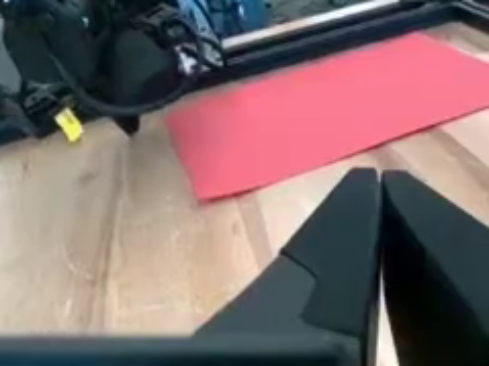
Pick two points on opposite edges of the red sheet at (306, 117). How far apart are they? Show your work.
True size ≈ 29.8 cm
Edges: (181, 159), (478, 60)
Size in pixels = √((478 − 181)² + (159 − 60)²) = 313 px
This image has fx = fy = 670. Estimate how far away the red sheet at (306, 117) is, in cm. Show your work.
Distance from the camera = focal length × true size ÷ size in pixels = 670 × 29.8 ÷ 313 = 63.8 cm
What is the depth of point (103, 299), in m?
0.422
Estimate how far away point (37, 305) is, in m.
0.429
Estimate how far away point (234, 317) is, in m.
0.061
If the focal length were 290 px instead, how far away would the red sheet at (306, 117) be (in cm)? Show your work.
Distance from the camera = focal length × true size ÷ size in pixels = 290 × 29.8 ÷ 313 = 27.6 cm
